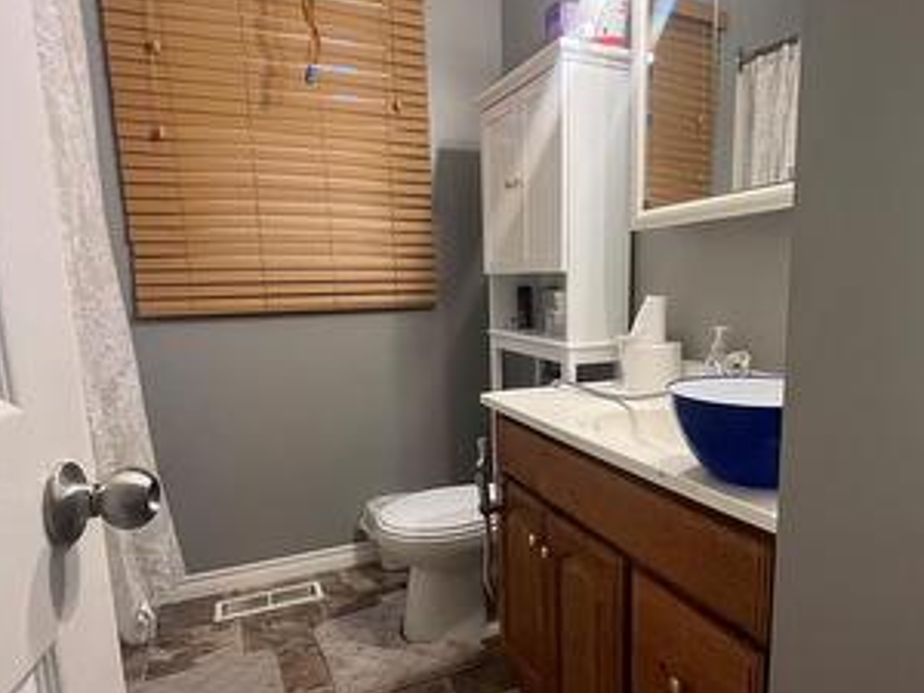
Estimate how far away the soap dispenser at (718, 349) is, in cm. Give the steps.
Edge pixels: (723, 325), (713, 373)
True size ≈ 11.4 cm
Size in the image = √((723 - 713)² + (373 - 325)²) = 49 px
Focal length ≈ 610 px
Depth = focal length · true size / size in the image = 610 · 11.4 / 49 = 141.9 cm
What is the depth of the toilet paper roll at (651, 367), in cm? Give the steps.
Edge pixels: (620, 367), (681, 367)
True size ≈ 15.4 cm
Size in the image = 681 - 620 = 61 px
Depth = focal length · true size / size in the image = 610 · 15.4 / 61 = 154.0 cm
